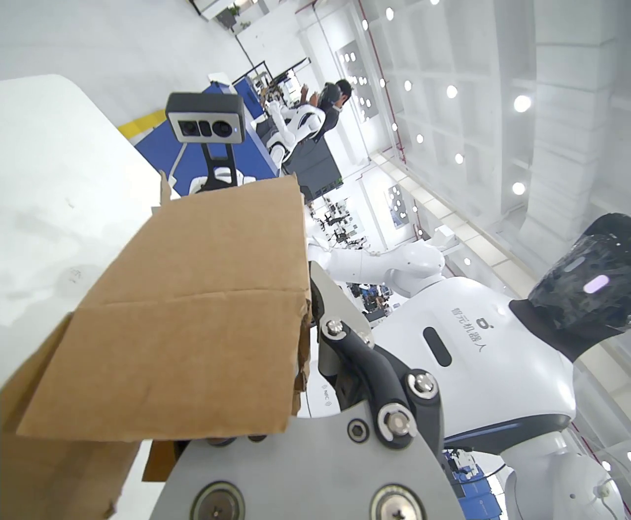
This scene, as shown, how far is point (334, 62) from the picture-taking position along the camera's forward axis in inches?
223.16

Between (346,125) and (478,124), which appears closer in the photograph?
(478,124)

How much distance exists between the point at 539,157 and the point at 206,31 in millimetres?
6606

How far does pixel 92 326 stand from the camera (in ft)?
0.21

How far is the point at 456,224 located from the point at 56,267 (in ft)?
20.86

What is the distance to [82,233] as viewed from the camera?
390 millimetres

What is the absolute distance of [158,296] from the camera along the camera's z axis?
2.83 inches

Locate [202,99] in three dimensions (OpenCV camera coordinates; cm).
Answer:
(-9.3, -14.7, 20.1)

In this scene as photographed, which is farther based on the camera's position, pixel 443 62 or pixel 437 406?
pixel 443 62

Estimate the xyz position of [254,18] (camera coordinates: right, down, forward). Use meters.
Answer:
(-1.217, -5.694, 5.025)

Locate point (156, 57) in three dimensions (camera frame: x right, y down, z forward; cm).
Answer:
(-169.5, -234.7, 245.6)

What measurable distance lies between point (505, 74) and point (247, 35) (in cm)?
538.9

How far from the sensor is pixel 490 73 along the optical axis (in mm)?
3223

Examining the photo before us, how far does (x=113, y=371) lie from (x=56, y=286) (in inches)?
16.30

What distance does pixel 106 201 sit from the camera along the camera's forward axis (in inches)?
18.07

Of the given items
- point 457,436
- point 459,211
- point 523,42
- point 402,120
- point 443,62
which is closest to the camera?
point 457,436

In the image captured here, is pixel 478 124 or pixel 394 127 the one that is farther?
pixel 394 127

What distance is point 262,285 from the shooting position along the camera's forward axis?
7.5 cm

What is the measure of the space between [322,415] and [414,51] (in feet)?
21.17

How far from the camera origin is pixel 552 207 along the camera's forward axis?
3208 millimetres

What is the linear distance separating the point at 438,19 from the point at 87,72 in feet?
16.56

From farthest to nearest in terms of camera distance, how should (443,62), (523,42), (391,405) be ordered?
(443,62), (523,42), (391,405)

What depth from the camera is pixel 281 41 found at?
522.1 cm
